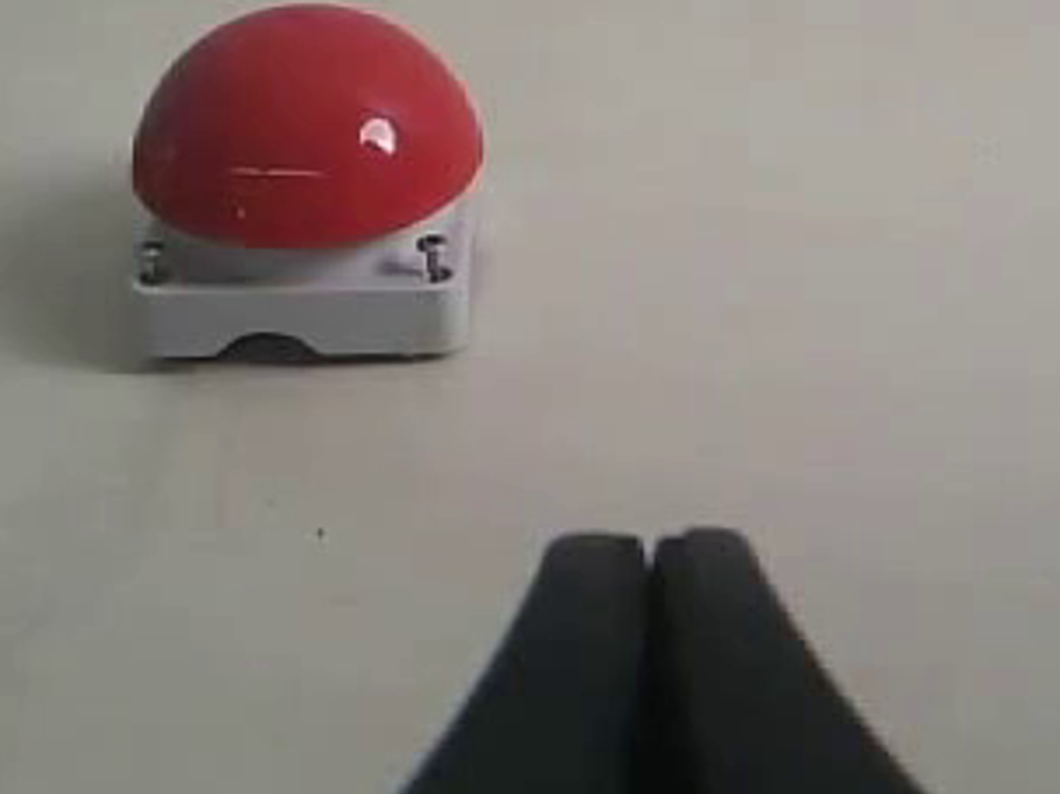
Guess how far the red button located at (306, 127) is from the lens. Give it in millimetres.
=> Its depth is about 406 mm.
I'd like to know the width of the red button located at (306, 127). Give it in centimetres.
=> 8.2 cm
